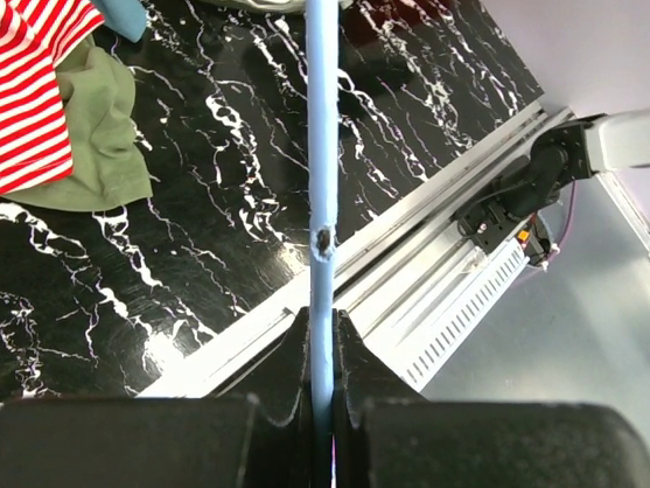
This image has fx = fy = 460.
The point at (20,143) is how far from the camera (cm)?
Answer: 32.6
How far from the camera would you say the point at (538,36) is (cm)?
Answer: 77.4
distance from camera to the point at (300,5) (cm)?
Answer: 55.1
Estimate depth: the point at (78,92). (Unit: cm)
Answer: 33.9
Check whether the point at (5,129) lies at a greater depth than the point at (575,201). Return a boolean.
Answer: false
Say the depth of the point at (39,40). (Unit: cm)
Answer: 32.1
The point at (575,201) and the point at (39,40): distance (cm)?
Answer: 72.2
